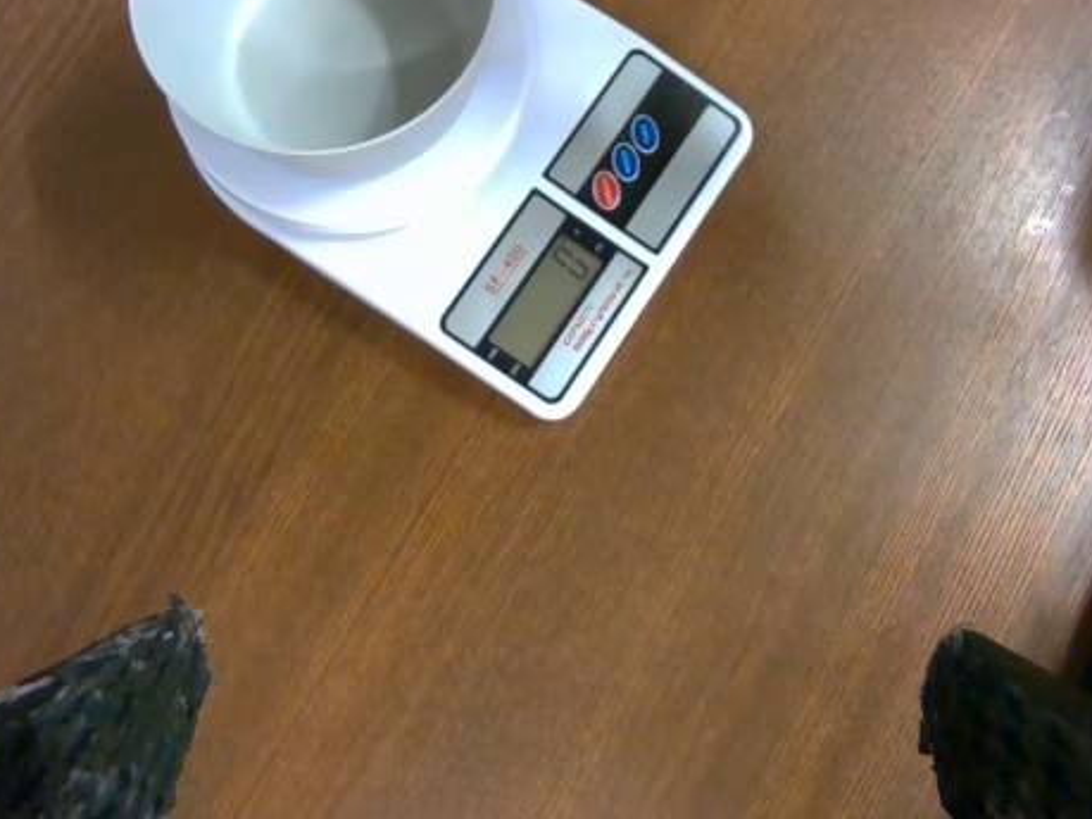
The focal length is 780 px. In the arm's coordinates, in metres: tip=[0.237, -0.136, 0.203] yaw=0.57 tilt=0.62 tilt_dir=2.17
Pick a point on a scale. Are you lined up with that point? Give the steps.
Scale: at (510, 244)
Where the gripper would land if it went straight down: (583, 566)
Error right in the picture ≈ -0.029 m
Error up in the picture ≈ 0.125 m
Picture right, in the arm's axes = (cos(yaw), sin(yaw)) = (cos(0.57), sin(0.57)) = (0.842, 0.540)
Picture up, in the arm's axes = (-sin(yaw), cos(yaw)) = (-0.540, 0.842)
Move = error right · picture right + error up · picture up = -0.029 · (0.842, 0.540) + 0.125 · (-0.540, 0.842) = (-0.092, 0.090) m
Goal = tip + move = (0.237, -0.136) + (-0.092, 0.090) = (0.145, -0.046) m
Distance to move = √((-0.092)² + 0.090²) = 0.129 m
Lined up (within 0.02 m)? 0.129 ≥ 0.02, so no
